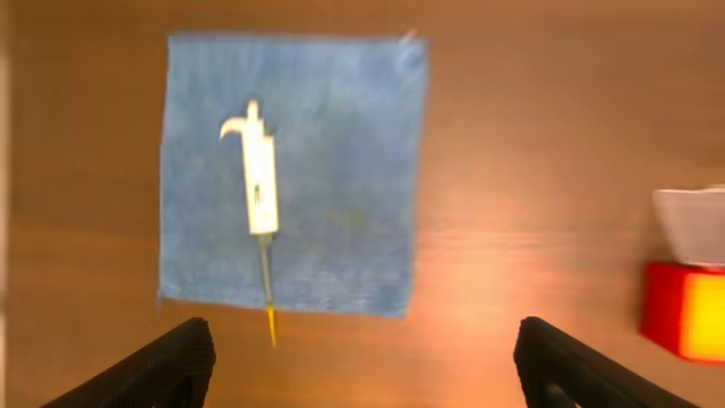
The side of the gripper that the blue cloth at (339, 170) is on is the left.
The side of the gripper that the red tip box at (685, 308) is on is the right.
The side of the gripper that the white pipette at (259, 180) is on is the left.
